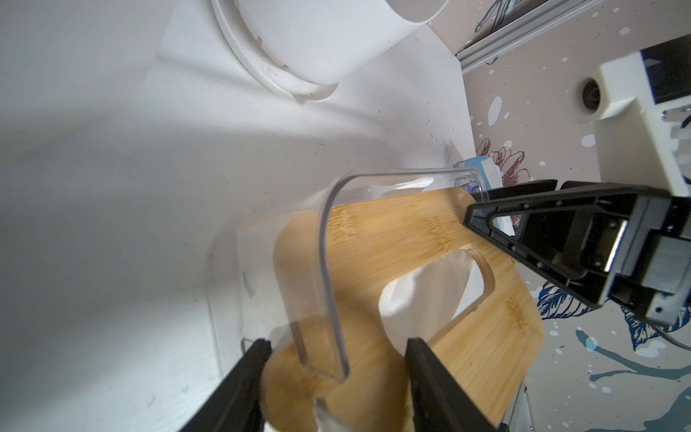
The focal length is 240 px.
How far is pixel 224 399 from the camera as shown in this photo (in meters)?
0.064

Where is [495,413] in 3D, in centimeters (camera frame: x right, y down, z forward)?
(6.8, 8.4, 10.7)

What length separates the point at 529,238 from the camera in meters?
0.170

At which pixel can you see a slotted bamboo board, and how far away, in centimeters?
(393,231), 11.9 centimeters

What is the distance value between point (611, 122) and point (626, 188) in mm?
41

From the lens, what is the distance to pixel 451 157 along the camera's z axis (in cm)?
46.6

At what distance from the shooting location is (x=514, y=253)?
16.8 cm

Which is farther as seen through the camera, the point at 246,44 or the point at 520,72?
the point at 520,72

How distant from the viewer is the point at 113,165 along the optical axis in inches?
4.57

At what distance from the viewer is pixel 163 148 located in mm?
131

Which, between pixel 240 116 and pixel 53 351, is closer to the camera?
pixel 53 351

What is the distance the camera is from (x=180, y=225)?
0.436 ft

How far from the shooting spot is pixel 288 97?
0.616 feet

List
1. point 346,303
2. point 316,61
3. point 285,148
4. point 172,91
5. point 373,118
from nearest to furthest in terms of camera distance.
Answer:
point 346,303 < point 172,91 < point 316,61 < point 285,148 < point 373,118

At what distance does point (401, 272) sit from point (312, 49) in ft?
0.437

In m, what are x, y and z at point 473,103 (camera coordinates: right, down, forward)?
(0.361, -0.275, 0.664)

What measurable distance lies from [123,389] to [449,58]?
68.9 centimetres

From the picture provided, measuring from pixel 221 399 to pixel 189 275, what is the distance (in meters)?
0.087
